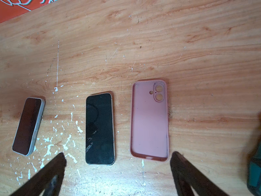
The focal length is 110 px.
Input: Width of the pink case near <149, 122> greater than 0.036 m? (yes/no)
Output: yes
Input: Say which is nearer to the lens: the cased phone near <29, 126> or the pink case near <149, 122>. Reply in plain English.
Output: Looking at the cased phone near <29, 126> and the pink case near <149, 122>, what sits nearer the lens is the pink case.
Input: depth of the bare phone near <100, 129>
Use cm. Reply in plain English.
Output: The bare phone near <100, 129> is at a depth of 25.3 cm.
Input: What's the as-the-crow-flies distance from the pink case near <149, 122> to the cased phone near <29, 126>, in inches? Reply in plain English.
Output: The actual distance between the pink case near <149, 122> and the cased phone near <29, 126> is close to 13.1 in.
